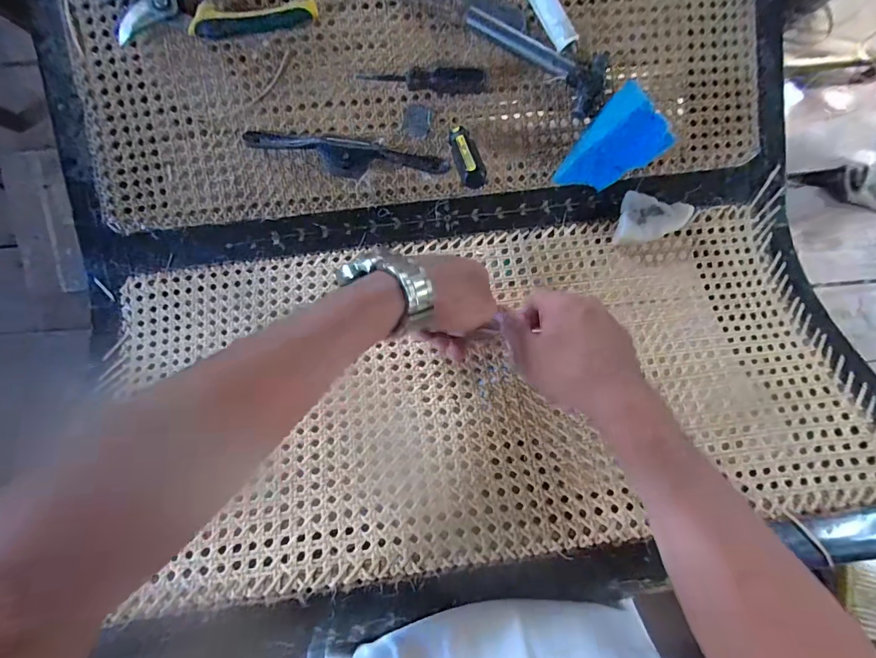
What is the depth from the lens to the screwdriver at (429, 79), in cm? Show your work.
Edges: (356, 78), (487, 75)
Actual size across the view ≈ 13.1 cm
Apparent size = sqrt((487 - 356)^2 + (78 - 75)^2) = 131 px
Focal length ≈ 410 px
Depth = focal length * actual size / apparent size = 410 * 13.1 / 131 = 41.0 cm
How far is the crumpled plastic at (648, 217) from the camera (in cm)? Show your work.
Edges: (619, 217), (692, 217)
Actual size across the view ≈ 7.8 cm
Apparent size = 692 - 619 = 73 px
Depth = focal length * actual size / apparent size = 410 * 7.8 / 73 = 43.8 cm
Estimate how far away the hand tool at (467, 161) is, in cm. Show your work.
Edges: (455, 127), (478, 189)
Actual size across the view ≈ 6.4 cm
Apparent size = sqrt((478 - 455)^2 + (189 - 127)^2) = 66 px
Depth = focal length * actual size / apparent size = 410 * 6.4 / 66 = 39.8 cm
